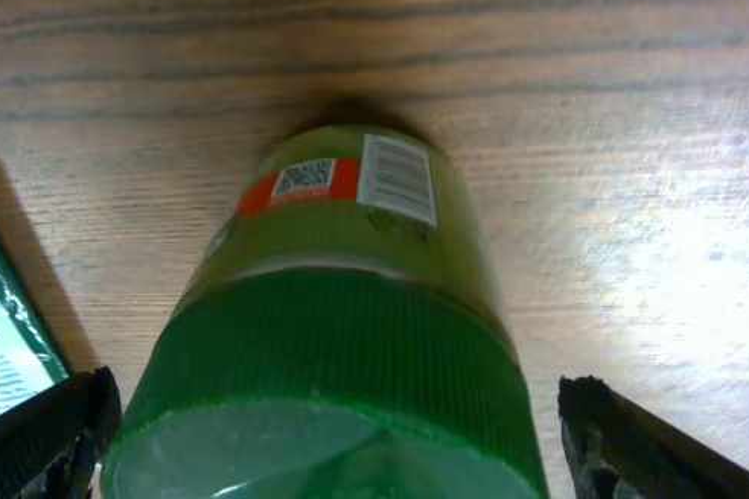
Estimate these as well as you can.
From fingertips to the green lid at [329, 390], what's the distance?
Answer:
4 cm
